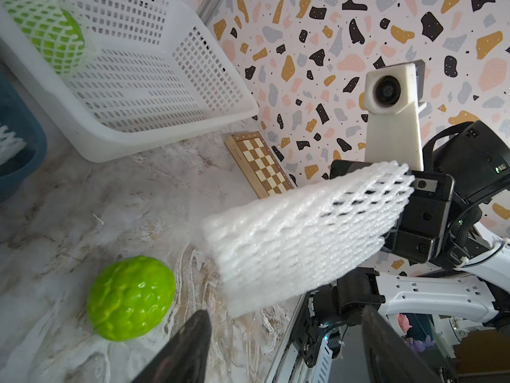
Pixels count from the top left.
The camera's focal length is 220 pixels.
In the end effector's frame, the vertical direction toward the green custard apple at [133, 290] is down.
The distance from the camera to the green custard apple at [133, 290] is 20.2 centimeters.
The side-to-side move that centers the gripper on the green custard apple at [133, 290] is 14.2 centimeters to the left.
